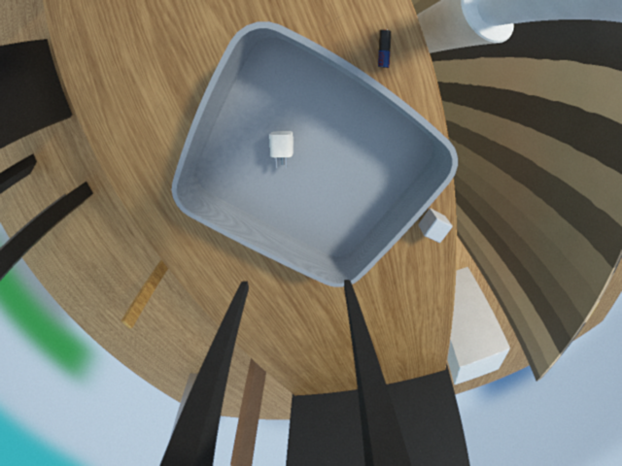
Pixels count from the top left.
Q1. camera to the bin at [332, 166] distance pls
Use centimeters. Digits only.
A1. 33.9

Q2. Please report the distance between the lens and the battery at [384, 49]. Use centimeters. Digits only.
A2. 23.7

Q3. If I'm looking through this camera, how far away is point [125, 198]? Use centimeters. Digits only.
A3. 38.1

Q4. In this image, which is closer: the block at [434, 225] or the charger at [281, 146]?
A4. charger

